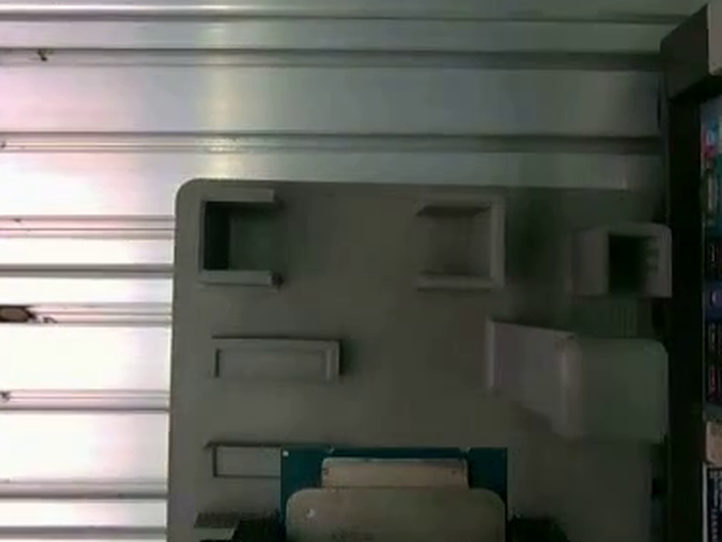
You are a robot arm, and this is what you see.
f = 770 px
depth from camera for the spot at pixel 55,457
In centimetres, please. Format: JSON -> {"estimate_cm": 34.7}
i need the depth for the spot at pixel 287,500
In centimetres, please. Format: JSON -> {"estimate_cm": 14.6}
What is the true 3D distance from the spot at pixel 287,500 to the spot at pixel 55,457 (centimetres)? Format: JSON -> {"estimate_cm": 24.0}
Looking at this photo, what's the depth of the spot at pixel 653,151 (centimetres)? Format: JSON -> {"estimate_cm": 35.9}
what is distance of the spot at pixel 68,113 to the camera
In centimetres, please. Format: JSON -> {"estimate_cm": 34.9}
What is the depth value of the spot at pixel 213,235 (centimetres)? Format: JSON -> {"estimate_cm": 32.2}
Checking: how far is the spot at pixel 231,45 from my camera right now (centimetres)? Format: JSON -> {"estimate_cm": 35.2}
